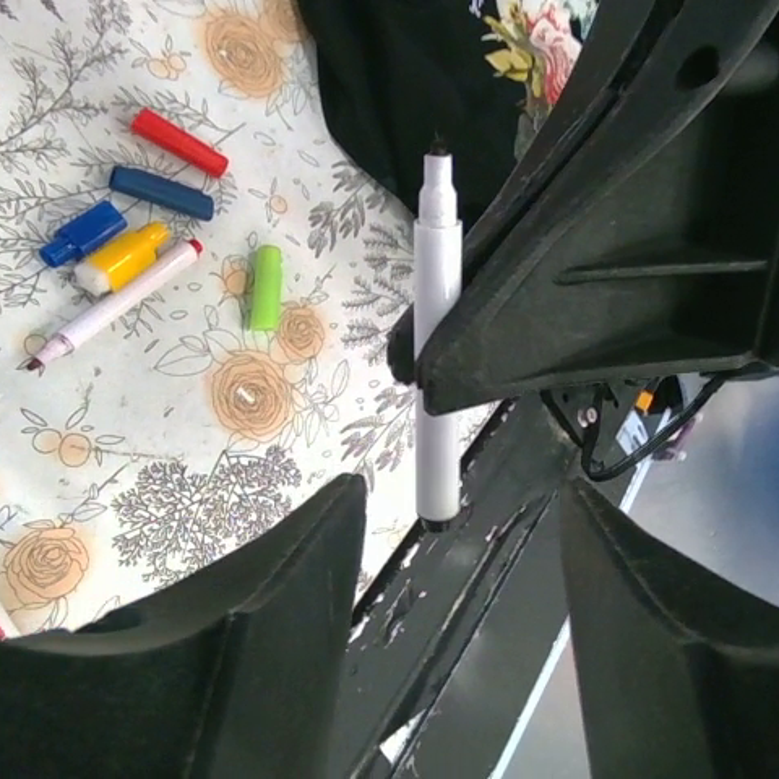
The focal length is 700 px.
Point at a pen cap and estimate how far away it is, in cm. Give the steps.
Location: (263, 288)
Opposite edges: (264, 332), (267, 246)
Size in the image = √((267 − 264)² + (332 − 246)²) = 86 px
True size ≈ 4.1 cm
Depth = focal length × true size / size in the image = 700 × 4.1 / 86 = 33.4 cm
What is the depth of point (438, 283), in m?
0.139
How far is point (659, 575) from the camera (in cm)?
9.0
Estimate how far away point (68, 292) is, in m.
0.272
